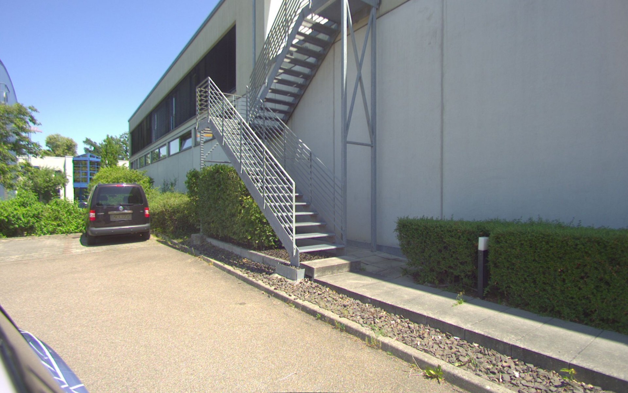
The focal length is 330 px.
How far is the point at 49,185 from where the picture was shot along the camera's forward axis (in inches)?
1855

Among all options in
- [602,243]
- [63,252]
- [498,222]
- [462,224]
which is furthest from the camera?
[63,252]

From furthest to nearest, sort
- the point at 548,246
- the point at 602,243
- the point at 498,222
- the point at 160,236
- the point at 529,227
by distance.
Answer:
the point at 160,236
the point at 498,222
the point at 529,227
the point at 548,246
the point at 602,243

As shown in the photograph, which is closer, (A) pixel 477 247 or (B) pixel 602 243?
(B) pixel 602 243

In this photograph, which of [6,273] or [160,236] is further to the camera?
[160,236]

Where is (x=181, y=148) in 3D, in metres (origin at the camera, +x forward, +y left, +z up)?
(19.65, 7.67, 2.74)

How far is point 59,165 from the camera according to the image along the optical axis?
169 feet

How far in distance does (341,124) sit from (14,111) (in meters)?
15.3

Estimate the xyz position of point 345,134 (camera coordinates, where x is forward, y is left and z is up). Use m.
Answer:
(7.51, -0.84, 1.37)

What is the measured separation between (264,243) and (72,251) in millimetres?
6203

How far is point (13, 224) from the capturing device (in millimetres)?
11688

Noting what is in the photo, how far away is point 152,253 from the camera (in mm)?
8568

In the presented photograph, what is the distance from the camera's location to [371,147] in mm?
6929

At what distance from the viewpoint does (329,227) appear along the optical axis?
616 cm

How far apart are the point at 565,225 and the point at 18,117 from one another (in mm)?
19333

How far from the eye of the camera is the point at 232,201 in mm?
7098

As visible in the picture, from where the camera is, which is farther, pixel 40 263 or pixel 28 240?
pixel 28 240

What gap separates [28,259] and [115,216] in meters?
2.31

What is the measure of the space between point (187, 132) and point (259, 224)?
12843mm

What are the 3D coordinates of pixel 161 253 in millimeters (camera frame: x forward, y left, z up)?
(8539, 3876, -1479)

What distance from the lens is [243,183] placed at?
22.2 ft

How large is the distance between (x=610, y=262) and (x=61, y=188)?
60289 millimetres

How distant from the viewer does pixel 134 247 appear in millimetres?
9775
